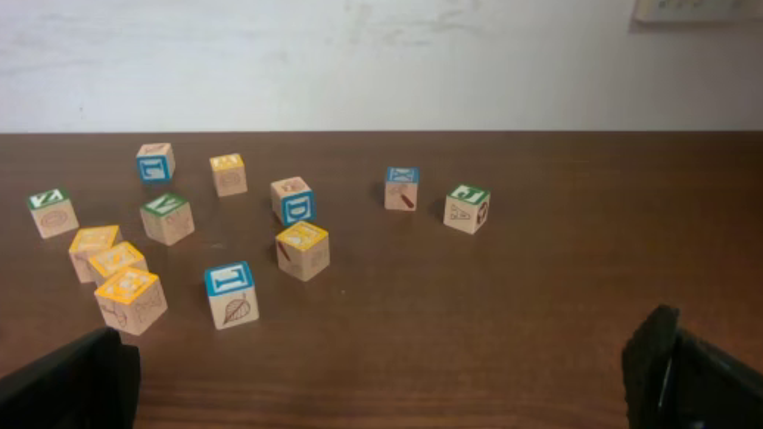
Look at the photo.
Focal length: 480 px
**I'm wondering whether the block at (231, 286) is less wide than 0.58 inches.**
no

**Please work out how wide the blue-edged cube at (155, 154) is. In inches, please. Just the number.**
1.4

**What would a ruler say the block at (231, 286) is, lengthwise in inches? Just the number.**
1.6

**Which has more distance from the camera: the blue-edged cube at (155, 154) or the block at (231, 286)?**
blue-edged cube

